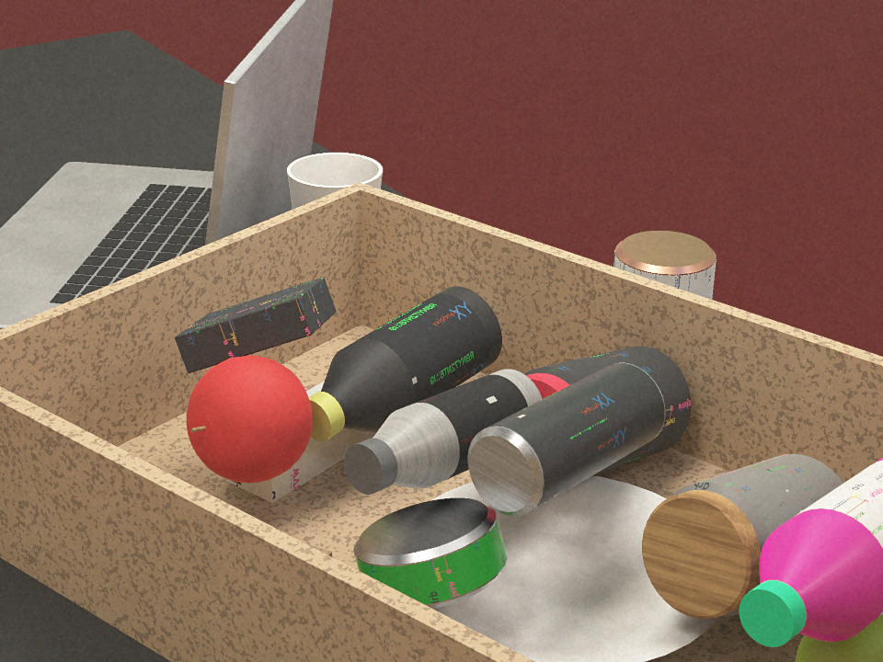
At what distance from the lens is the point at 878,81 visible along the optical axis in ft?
13.663

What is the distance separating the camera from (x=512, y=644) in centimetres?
94.2

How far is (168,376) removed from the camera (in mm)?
1165

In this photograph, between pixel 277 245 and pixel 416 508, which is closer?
pixel 416 508

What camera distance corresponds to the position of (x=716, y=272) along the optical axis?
122.30 inches

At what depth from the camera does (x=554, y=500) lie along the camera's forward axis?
1067 mm

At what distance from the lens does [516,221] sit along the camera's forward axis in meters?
3.315

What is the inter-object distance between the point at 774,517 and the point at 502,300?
0.360 metres

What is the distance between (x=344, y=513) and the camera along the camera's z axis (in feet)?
3.525

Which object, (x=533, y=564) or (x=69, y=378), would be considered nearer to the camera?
(x=533, y=564)

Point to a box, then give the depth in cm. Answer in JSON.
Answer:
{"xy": [256, 325], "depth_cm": 103.4}

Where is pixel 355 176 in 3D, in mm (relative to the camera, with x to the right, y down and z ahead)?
(-72, -128, 1358)

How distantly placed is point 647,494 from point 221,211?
39.1cm

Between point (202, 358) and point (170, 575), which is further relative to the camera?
point (202, 358)

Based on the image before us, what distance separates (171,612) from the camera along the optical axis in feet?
3.021

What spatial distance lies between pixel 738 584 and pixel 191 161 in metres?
0.922

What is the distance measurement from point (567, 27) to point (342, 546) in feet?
12.052

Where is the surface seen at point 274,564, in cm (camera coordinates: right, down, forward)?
(-8.6, 12.1, 84.1)
